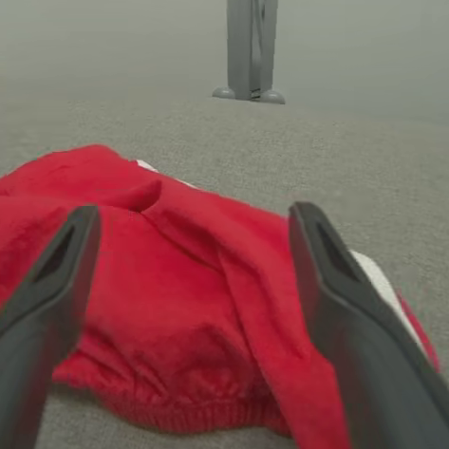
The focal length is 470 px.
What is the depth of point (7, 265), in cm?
21.3
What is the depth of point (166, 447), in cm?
18.7
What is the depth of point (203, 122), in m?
0.407
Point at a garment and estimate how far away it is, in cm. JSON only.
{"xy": [195, 357], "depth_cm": 16.9}
